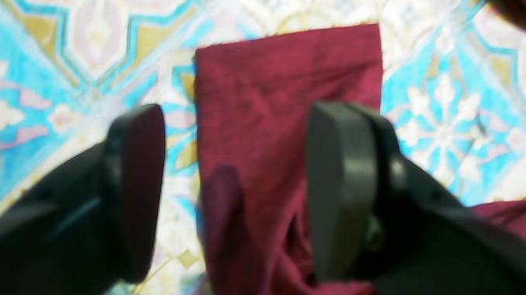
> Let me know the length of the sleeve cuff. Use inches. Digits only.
3.9
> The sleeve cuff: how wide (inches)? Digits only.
0.9
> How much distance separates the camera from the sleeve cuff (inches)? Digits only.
8.5
